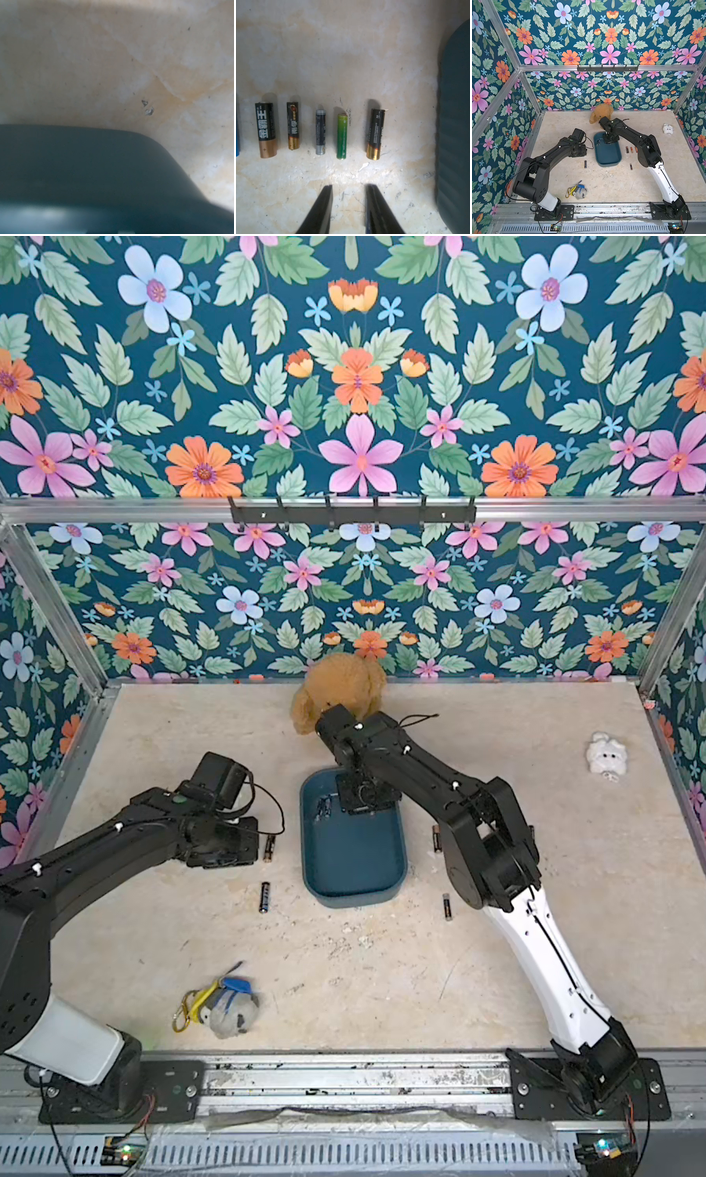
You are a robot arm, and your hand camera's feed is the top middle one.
Prompt: distance gripper fingertips→the black-and-gold battery at (375,134)?
(1) 5.3 cm (2) 2.9 cm (3) 1.6 cm (4) 9.5 cm
Response: 1

